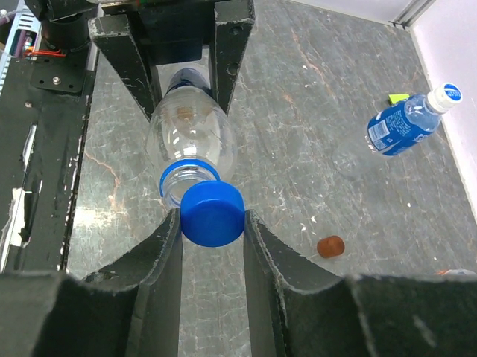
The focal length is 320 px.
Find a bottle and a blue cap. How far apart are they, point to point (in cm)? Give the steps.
Bottle: at (407, 122), depth ≈ 41.5 cm
Blue cap: at (212, 204), depth ≈ 13.2 cm
Difference in the image plane ≈ 26.1 cm
Depth difference = 41.5 - 13.2 = 28.3 cm
Total distance = √(difference in the image plane² + depth difference²) = √(26.1² + 28.3²) = 38.5 cm
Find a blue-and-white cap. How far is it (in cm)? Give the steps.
Position in the image: (444, 97)
Edge pixels: (437, 87), (452, 107)
Size in pixels = √((452 - 437)² + (107 - 87)²) = 25 px
True size ≈ 2.9 cm
Depth = focal length · true size / size in pixels = 320 · 2.9 / 25 = 37.1 cm
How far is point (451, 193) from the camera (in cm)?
61.2
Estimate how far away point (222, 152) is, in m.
0.174
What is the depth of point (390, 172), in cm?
58.9
